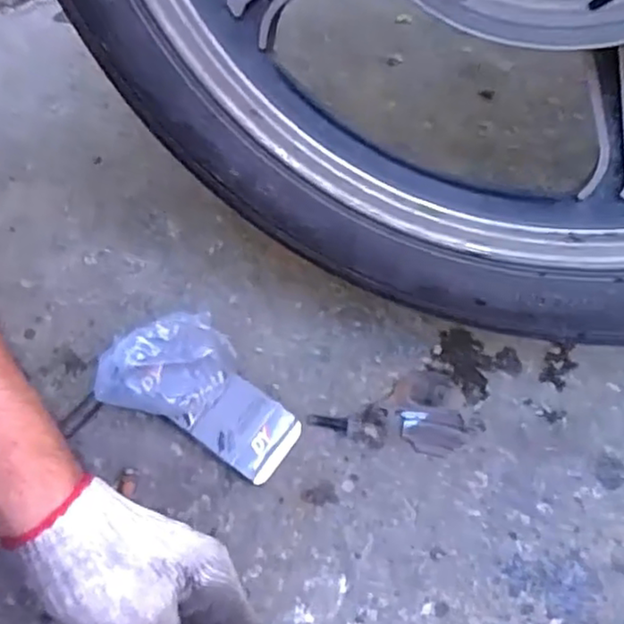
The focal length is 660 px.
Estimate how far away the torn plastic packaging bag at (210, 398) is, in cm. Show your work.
Edges: (116, 338), (300, 435)
Physical size ≈ 14.9 cm
Size in the image = √((300 − 116)² + (435 − 338)²) = 208 px
Depth = focal length × physical size ÷ size in the image = 660 × 14.9 ÷ 208 = 47.3 cm
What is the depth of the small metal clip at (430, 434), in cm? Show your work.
Edges: (399, 431), (465, 431)
Physical size ≈ 4.8 cm
Size in the image = 465 − 399 = 66 px
Depth = focal length × physical size ÷ size in the image = 660 × 4.8 ÷ 66 = 48.0 cm
